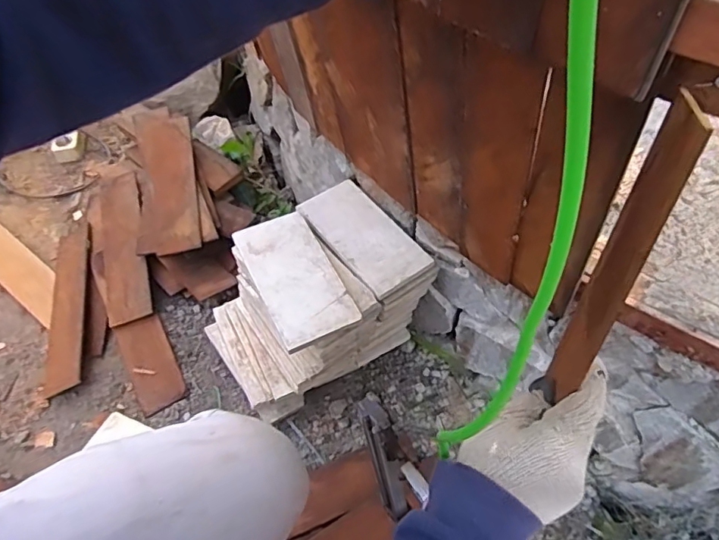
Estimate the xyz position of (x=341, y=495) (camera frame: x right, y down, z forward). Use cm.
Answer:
(-2.6, 32.2, 76.6)

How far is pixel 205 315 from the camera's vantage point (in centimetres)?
98.3

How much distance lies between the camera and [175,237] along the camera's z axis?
955 millimetres

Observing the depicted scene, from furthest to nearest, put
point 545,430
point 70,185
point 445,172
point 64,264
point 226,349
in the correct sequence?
point 70,185 → point 64,264 → point 226,349 → point 445,172 → point 545,430

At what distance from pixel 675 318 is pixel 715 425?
0.563ft

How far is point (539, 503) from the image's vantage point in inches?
14.91

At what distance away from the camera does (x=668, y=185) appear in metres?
0.297

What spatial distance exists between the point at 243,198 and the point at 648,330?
82.9 centimetres

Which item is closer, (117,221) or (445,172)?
(445,172)

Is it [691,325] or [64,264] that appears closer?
[691,325]

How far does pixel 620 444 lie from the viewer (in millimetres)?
711

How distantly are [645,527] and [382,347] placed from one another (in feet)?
1.473

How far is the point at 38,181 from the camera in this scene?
48.89 inches

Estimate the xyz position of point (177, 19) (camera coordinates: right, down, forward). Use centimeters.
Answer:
(-8.3, -11.5, 24.8)

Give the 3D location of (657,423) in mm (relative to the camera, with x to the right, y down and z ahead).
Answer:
(368, 189, 646)

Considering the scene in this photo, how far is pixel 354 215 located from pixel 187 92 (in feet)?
2.416

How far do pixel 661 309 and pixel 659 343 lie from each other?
4.2cm

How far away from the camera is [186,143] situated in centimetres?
109.7

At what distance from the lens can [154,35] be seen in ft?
0.813

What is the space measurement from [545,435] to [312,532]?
0.486 metres

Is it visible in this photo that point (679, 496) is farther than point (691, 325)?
Yes

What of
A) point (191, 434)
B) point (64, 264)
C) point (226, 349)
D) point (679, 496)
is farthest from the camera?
point (64, 264)

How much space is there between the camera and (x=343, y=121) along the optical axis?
731mm
